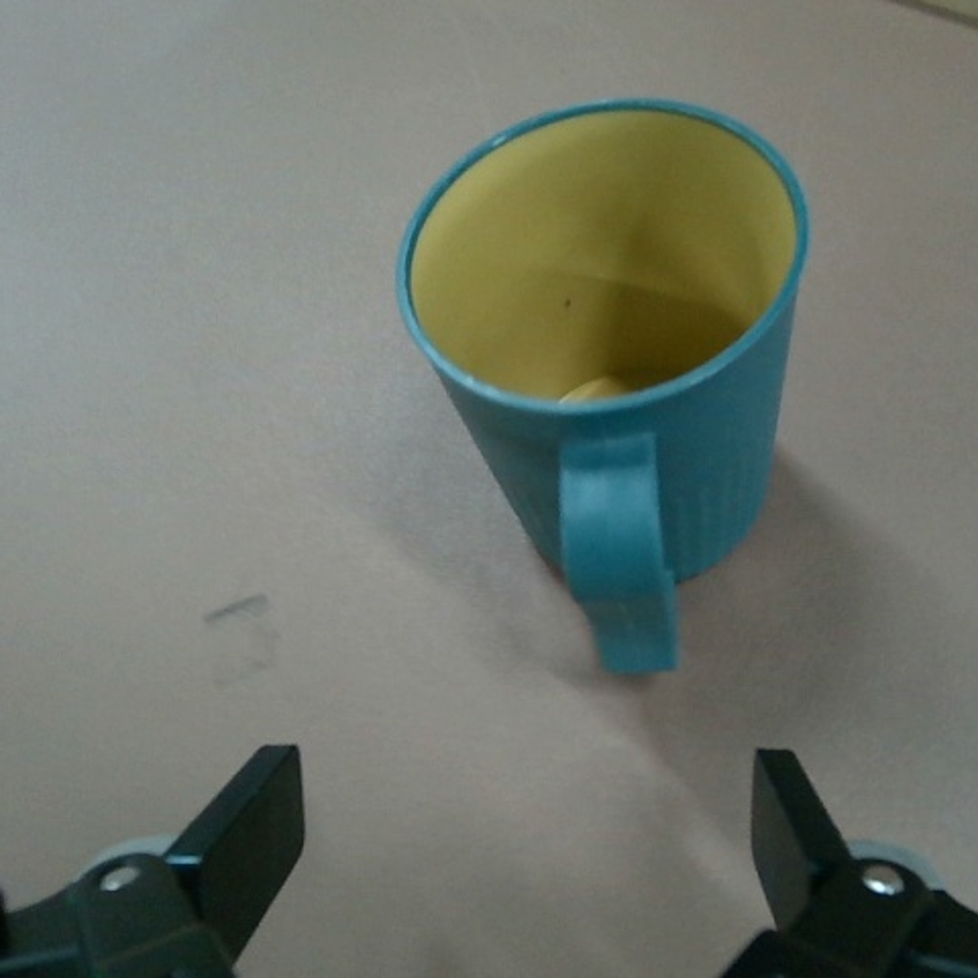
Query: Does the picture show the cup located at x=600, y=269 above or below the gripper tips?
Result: In the picture, the cup located at x=600, y=269 is above the gripper tips.
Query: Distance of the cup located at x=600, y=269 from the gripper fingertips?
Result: The fingertips are 0.134 metres from the cup located at x=600, y=269.
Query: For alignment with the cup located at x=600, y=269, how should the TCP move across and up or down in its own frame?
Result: The alignment correction needed for the cup located at x=600, y=269 in the end effector's frame is 0.016 metres right and 0.119 metres up.
